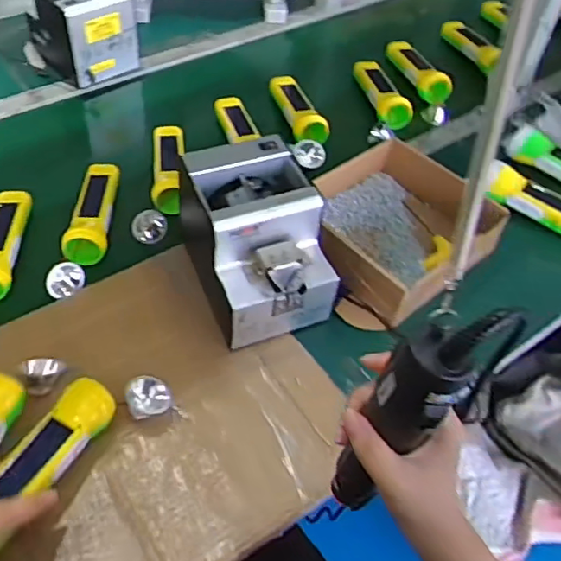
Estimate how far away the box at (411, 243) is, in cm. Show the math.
Edges: (339, 278), (463, 179)
Real size ~ 20.2 cm
Size in pixels = sqrt((463 - 339)**2 + (278 - 179)**2) = 159 px
Focal length ~ 580 px
Distance from the camera = focal length * real size / size in pixels = 580 * 20.2 / 159 = 73.7 cm
